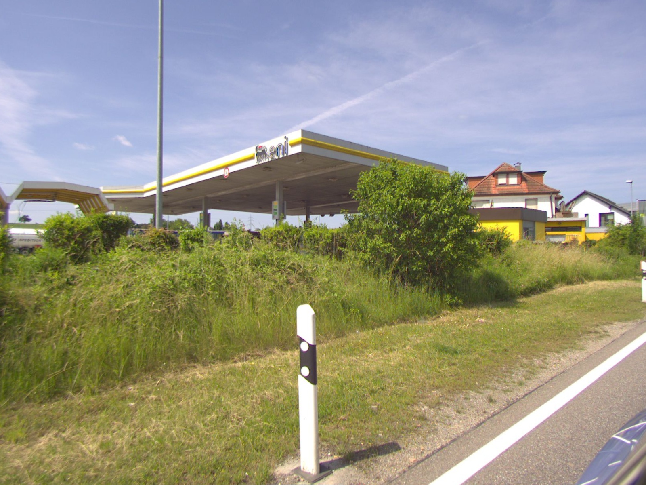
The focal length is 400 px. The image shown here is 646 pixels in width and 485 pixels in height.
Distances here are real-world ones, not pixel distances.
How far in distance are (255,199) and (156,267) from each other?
30.4m

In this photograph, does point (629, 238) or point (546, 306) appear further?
point (629, 238)

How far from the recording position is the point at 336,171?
74.6 feet

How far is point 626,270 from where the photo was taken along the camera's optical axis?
19.4 meters

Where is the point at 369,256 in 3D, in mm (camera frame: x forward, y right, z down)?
(8922, 1023, 284)

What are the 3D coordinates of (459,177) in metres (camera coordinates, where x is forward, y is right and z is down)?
(9.76, 3.27, -1.51)

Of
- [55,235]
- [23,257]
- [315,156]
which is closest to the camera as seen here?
[23,257]

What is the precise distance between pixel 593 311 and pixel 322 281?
647 cm

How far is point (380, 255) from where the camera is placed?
9.05m

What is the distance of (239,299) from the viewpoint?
21.2ft

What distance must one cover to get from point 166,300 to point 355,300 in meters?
3.42

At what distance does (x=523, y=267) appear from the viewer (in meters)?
13.4

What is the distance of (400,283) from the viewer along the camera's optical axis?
933 centimetres

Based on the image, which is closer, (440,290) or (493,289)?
(440,290)

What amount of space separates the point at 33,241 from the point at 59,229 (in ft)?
3.07

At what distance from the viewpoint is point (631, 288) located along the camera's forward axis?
1344cm

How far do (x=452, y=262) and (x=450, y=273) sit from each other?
4.34 ft

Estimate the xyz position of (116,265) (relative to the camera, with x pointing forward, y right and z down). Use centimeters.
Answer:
(608, -321, 35)

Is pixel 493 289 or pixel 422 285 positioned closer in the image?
pixel 422 285

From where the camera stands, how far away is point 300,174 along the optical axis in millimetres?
23066

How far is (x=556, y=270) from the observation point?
14.3m

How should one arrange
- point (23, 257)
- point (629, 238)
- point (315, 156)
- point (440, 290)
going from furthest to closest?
1. point (629, 238)
2. point (315, 156)
3. point (440, 290)
4. point (23, 257)

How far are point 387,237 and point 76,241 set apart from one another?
20.3 ft
